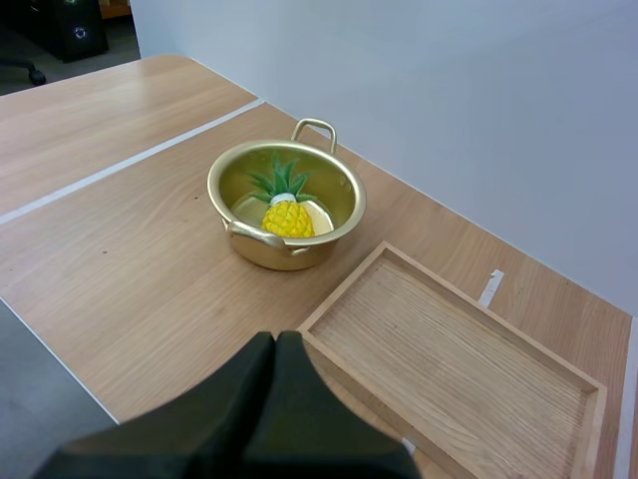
[request] How far does the camera sit from the wooden tray @ (x=469, y=364)? Give it in centimeters.
[reply] 37.2 centimetres
[request] How far does the camera sit from the yellow pineapple @ (x=284, y=212)? Give it in centimeters.
[reply] 39.7 centimetres
[request] How far does the camera sit from the spot at pixel (x=187, y=234)? Give it in centimeters.
[reply] 42.7 centimetres
[request] How far does the camera sit from the spot at pixel (x=50, y=231)? Give it in centimeters.
[reply] 39.6 centimetres
[request] How far does the camera sit from the spot at pixel (x=392, y=166)? Give it in centimeters.
[reply] 56.0 centimetres
[request] How far does the camera sit from the spot at pixel (x=114, y=177)? Give it in centimeters.
[reply] 46.4 centimetres
[request] Please tell me the depth of the spot at pixel (x=168, y=25) as seen from the camera. Give it in centimeters.
[reply] 68.4 centimetres
